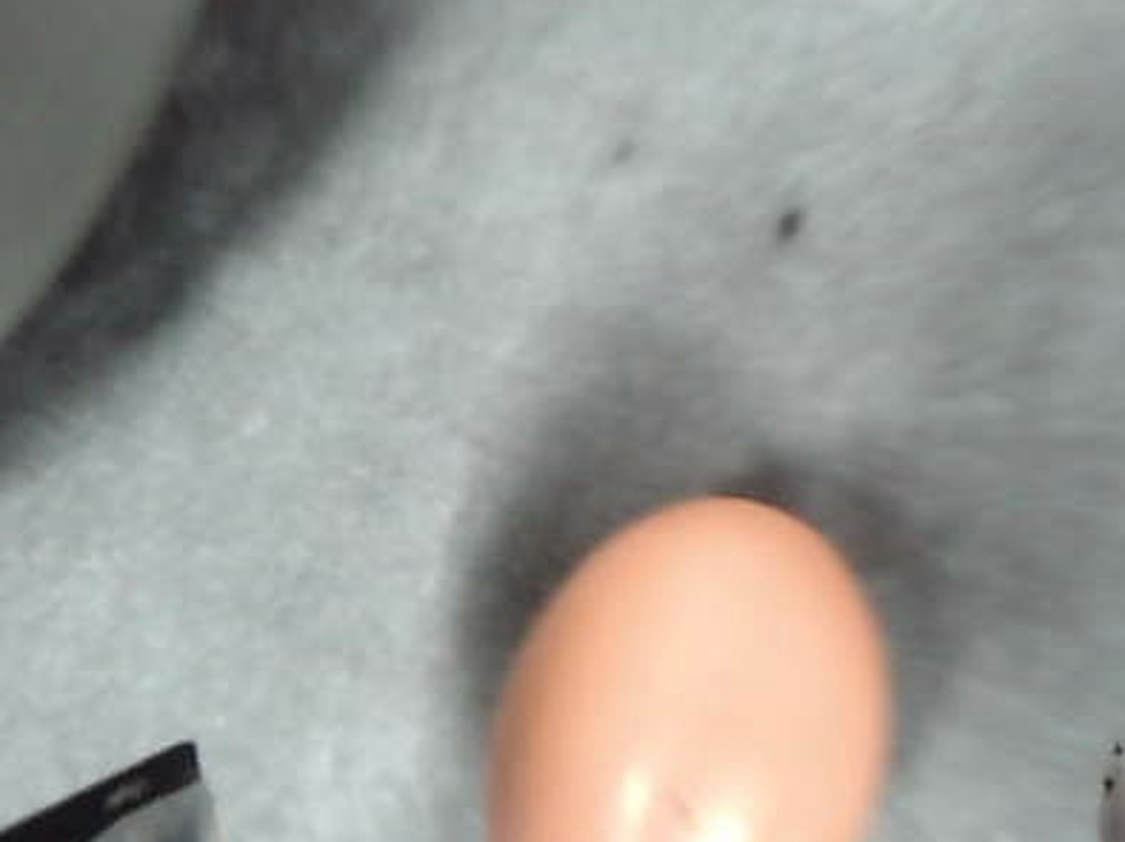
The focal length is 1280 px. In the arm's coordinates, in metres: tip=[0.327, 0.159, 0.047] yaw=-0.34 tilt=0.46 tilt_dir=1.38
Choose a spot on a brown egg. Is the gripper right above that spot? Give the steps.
Brown egg: pixel (692, 732)
Going straight down, the gripper lands at: (664, 773)
Offset right in the image: about 0.003 m
Offset up in the image: about 0.004 m
Image right, in the arm's axes = (cos(yaw), sin(yaw)) = (cos(-0.34), sin(-0.34)) = (0.943, -0.333)
Image up, in the arm's axes = (-sin(yaw), cos(yaw)) = (0.333, 0.943)
Move = offset right * image right + offset up * image up = 0.003 * (0.943, -0.333) + 0.004 * (0.333, 0.943) = (0.004, 0.003) m
New position = tip + move = (0.327, 0.159) + (0.004, 0.003) = (0.331, 0.162) m
Length of the move = sqrt(0.004^2 + 0.003^2) = 0.005 m
Lined up (within 0.02 m)? 0.005 < 0.02, so yes
